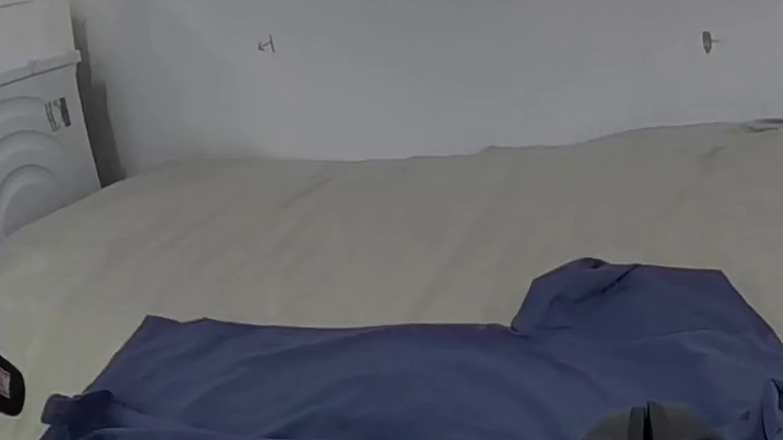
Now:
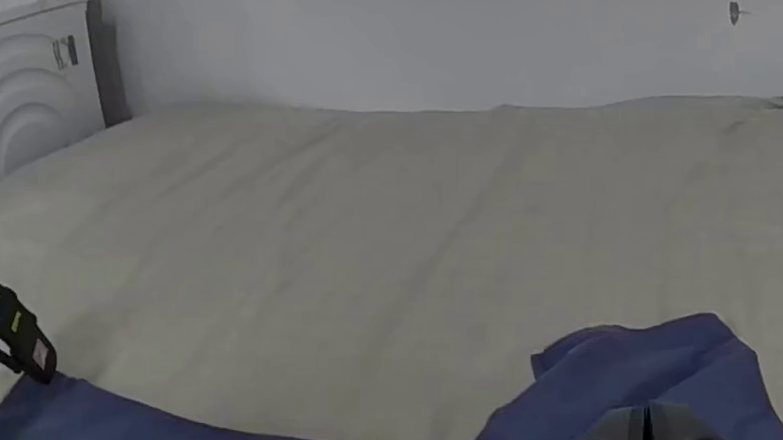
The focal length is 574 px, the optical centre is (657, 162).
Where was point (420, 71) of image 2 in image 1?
[405, 117]
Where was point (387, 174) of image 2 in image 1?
[379, 219]
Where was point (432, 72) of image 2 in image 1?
[417, 118]
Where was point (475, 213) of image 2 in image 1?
[465, 251]
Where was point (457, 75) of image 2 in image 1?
[441, 119]
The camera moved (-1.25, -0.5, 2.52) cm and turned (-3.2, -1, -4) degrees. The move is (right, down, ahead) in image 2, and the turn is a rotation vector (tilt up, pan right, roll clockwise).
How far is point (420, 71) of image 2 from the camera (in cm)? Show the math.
Same point in image 1: (405, 117)
Lens distortion: too large to triangulate
Depth by eye: about 111.7 cm
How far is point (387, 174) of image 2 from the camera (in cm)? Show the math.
Same point in image 1: (379, 219)
Lens distortion: too large to triangulate
Depth by eye: about 72.9 cm
